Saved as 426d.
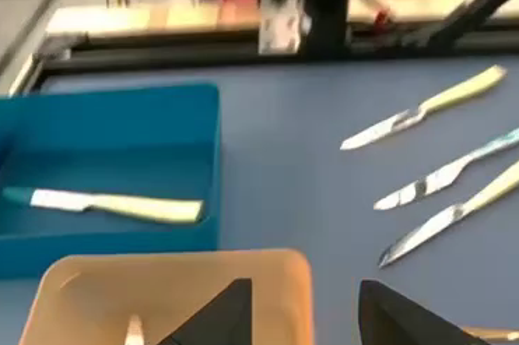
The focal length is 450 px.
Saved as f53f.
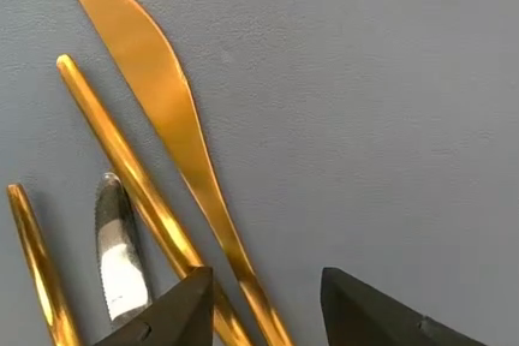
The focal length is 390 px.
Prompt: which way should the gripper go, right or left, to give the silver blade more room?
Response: Right

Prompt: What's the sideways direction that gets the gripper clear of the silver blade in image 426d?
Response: Left

